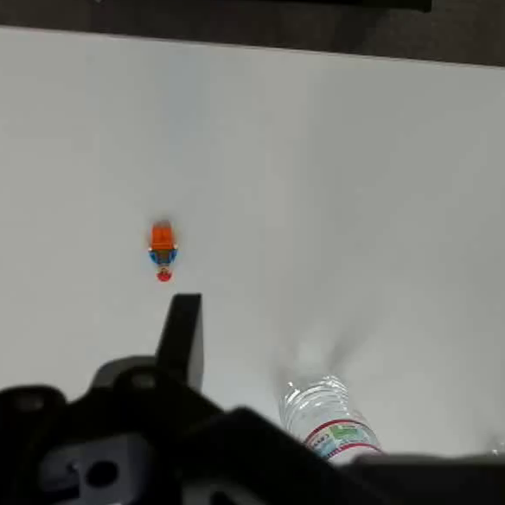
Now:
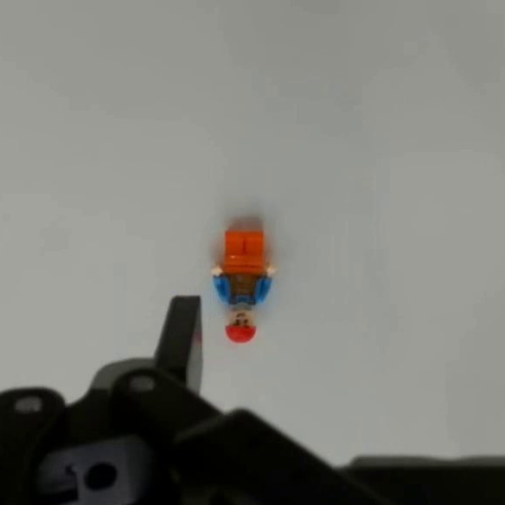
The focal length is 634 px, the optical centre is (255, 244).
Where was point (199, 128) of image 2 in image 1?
[133, 179]
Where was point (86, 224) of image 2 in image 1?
[83, 232]
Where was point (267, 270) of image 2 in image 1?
[174, 245]
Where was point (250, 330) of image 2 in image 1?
[168, 275]
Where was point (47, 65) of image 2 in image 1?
[52, 156]
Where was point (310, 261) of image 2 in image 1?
[196, 238]
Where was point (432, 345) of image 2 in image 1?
[261, 271]
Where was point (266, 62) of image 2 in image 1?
[163, 143]
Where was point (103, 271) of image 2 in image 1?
[95, 254]
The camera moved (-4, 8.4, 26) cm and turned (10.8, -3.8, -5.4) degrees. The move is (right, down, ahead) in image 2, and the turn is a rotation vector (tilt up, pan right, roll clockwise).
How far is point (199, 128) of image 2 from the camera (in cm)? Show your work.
Same point in image 1: (133, 179)
Lens distortion: small
With the camera's turn undone = (133, 179) rotated by (-10.8, 3.8, 5.4) degrees = (177, 290)
Parallax in y = 290 − 128 = 162 px
Pixels from centre = 290 − 244 = 46 px
Depth = (focal length × move down − pixels from centre × move ahead) / parallax = (634 × 8.4 − 46 × 26) / 162 = (5325.6 − 1196) / 162 = 4129.6 / 162 = 25.5 cm
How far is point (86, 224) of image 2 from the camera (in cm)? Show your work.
Same point in image 1: (83, 232)
Lens distortion: small
With the camera's turn undone = (83, 232) rotated by (-10.8, 3.8, 5.4) degrees = (122, 337)
Parallax in y = 337 − 224 = 113 px
Pixels from centre = 337 − 244 = 93 px
Depth = (focal length × move down − pixels from centre × move ahead) / parallax = (634 × 8.4 − 93 × 26) / 113 = (5325.6 − 2418) / 113 = 2907.6 / 113 = 25.7 cm
